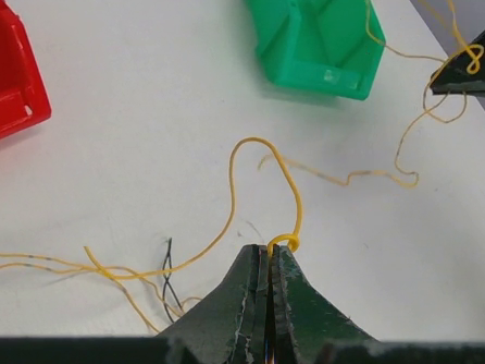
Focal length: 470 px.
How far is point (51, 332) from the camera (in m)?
0.302
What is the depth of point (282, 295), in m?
0.098
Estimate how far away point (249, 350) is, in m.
0.071
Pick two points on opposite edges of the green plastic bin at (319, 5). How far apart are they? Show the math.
Real size ≈ 12.7 cm
Edges: (255, 29), (365, 5)
Apparent size = √((365 - 255)² + (29 - 5)²) = 113 px
